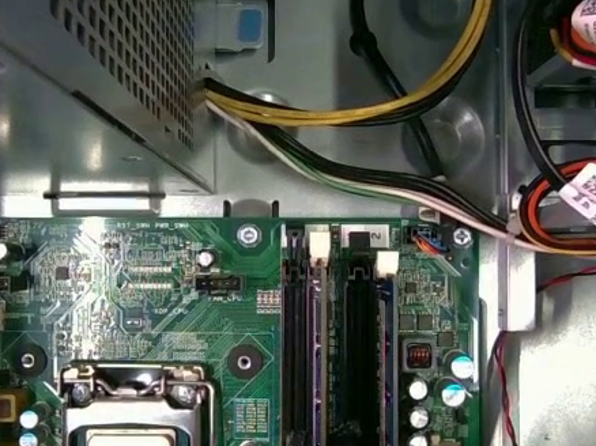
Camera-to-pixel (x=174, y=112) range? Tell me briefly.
Looks like 132 mm.

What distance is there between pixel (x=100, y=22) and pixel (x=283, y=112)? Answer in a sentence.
It comes to 89 mm.

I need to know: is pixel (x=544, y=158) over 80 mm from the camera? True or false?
True

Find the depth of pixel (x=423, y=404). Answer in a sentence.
I'd say 174 mm.

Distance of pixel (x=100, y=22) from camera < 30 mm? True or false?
False

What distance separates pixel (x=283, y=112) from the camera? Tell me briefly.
Somewhere near 167 mm.

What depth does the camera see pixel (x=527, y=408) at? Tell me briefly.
Depth: 195 mm.

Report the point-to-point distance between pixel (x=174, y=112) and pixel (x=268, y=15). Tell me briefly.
approx 87 mm

